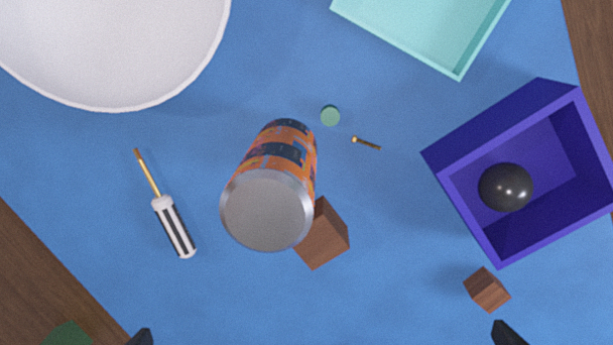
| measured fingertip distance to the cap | 22.3 centimetres |
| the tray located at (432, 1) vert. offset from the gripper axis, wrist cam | Up by 8.4 centimetres |
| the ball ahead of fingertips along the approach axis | 18.8 centimetres |
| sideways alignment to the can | Left by 2.5 centimetres |
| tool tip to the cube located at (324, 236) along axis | 19.1 centimetres |
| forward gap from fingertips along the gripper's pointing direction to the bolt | 23.1 centimetres |
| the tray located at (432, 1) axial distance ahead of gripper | 23.8 centimetres |
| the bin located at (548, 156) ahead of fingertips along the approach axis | 22.8 centimetres |
